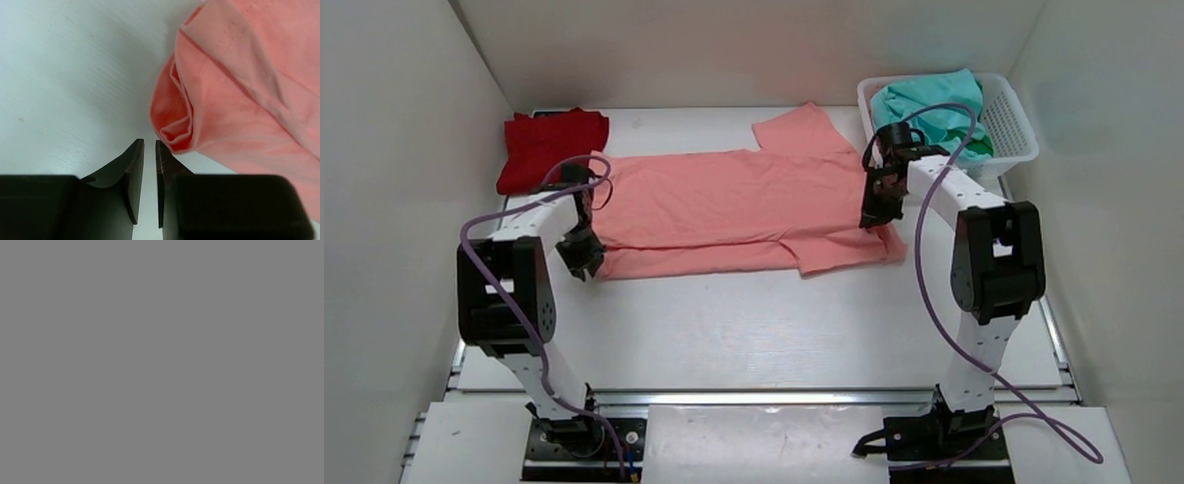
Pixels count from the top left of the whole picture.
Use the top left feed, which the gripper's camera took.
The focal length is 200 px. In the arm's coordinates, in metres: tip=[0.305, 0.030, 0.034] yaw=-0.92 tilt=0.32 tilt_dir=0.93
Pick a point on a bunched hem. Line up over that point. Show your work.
Bunched hem: at (175, 125)
Spot straight below the gripper: (152, 124)
Error right in the picture ≈ 0.019 m
Error up in the picture ≈ 0.015 m
Picture right, in the arm's axes = (cos(yaw), sin(yaw)) = (cos(-0.92), sin(-0.92)) = (0.606, -0.796)
Picture up, in the arm's axes = (-sin(yaw), cos(yaw)) = (0.796, 0.606)
Move = error right · picture right + error up · picture up = 0.019 · (0.606, -0.796) + 0.015 · (0.796, 0.606) = (0.023, -0.006) m
New position = tip + move = (0.305, 0.030) + (0.023, -0.006) = (0.328, 0.024) m
Distance to move = √(0.023² + (-0.006)²) = 0.024 m
Lined up already (within 0.02 m)? 0.024 ≥ 0.02, so no
